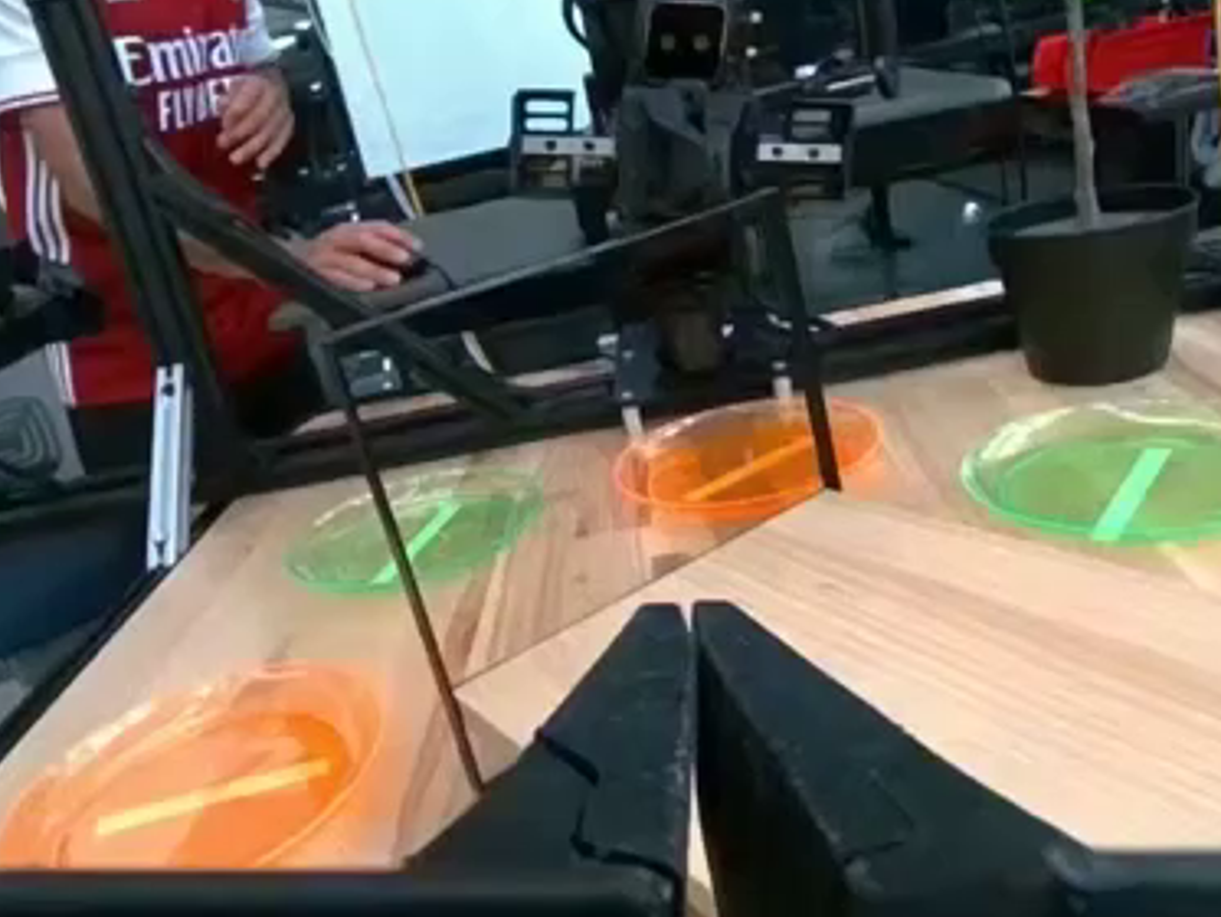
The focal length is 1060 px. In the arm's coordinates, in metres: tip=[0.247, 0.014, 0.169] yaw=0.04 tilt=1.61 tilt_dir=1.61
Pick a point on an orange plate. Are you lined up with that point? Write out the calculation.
Orange plate: at (201, 787)
Going straight down, the gripper lands: below the image
Offset right in the image ≈ -0.218 m
Offset up in the image ≈ 0.280 m
Image right, in the arm's axes = (cos(yaw), sin(yaw)) = (cos(0.04), sin(0.04)) = (0.999, 0.040)
Image up, in the arm's axes = (-sin(yaw), cos(yaw)) = (-0.040, 0.999)
Move = offset right · image right + offset up · image up = -0.218 · (0.999, 0.040) + 0.280 · (-0.040, 0.999) = (-0.229, 0.271) m
New position = tip + move = (0.247, 0.014) + (-0.229, 0.271) = (0.018, 0.285) m
Length of the move = √((-0.229)² + 0.271²) = 0.355 m
Lined up (within 0.02 m)? 0.355 ≥ 0.02, so no
